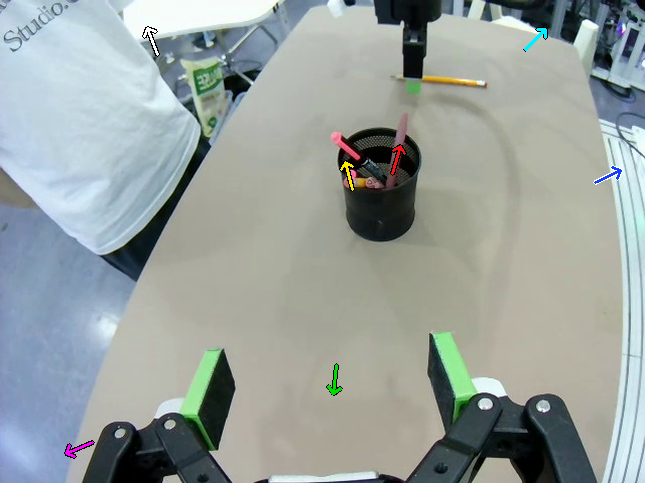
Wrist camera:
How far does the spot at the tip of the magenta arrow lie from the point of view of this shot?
122.0 cm, roughly.
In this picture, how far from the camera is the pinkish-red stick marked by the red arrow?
The camera is 32.3 cm from the pinkish-red stick marked by the red arrow.
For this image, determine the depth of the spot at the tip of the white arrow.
I'd estimate 85.0 cm.
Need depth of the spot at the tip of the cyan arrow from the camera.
The camera is 166.4 cm from the spot at the tip of the cyan arrow.
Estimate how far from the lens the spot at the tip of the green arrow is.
34.9 cm or so.
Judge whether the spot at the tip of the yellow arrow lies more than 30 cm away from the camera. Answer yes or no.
Yes.
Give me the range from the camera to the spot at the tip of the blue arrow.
Roughly 56.0 cm from the viewpoint.
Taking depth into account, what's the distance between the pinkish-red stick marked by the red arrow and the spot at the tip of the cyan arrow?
Estimated: 225.9 cm.
